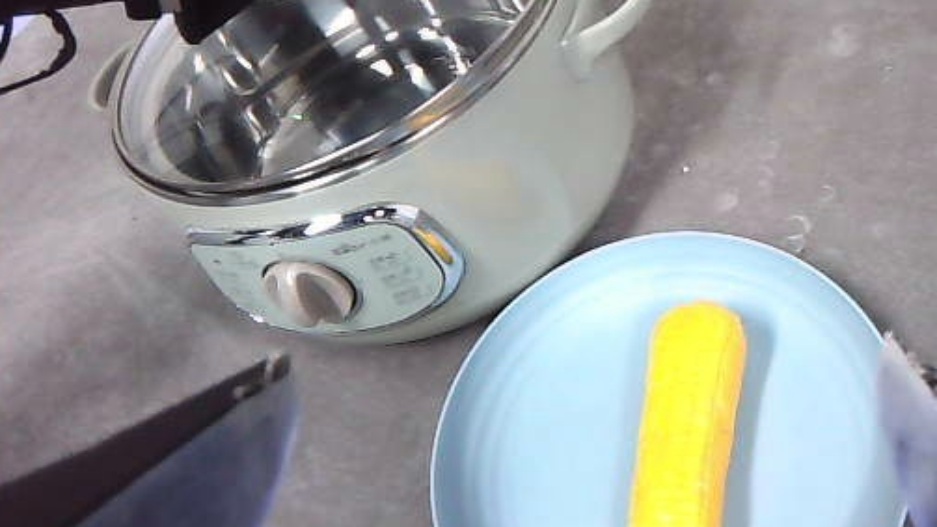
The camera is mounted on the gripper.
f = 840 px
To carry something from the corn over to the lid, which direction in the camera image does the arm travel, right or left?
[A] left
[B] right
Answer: A
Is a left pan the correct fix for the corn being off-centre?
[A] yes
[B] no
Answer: B
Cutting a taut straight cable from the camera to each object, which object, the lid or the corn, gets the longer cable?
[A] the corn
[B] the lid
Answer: B
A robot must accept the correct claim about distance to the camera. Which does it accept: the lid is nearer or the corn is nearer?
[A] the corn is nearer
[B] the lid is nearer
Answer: A
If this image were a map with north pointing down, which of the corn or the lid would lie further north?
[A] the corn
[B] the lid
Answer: A
